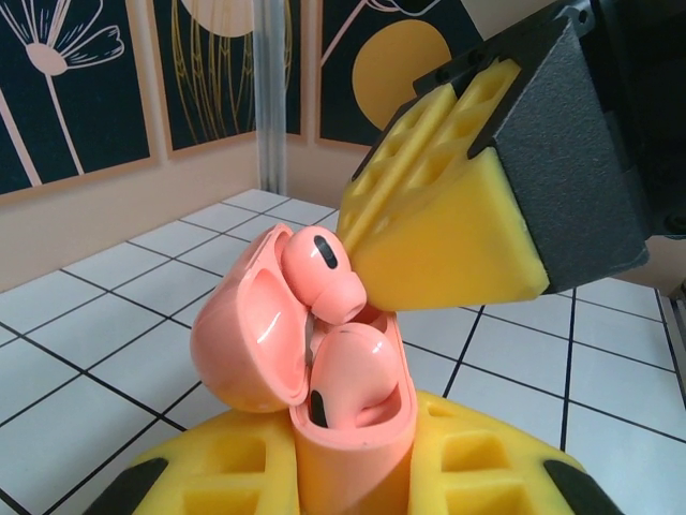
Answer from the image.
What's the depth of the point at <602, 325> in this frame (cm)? I'd say 49.5 centimeters.
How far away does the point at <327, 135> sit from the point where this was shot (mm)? About 804 millimeters.
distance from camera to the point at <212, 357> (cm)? I'd say 6.8 centimeters.
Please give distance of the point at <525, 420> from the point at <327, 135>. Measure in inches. It's about 23.8 inches.
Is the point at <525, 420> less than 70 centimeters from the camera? Yes
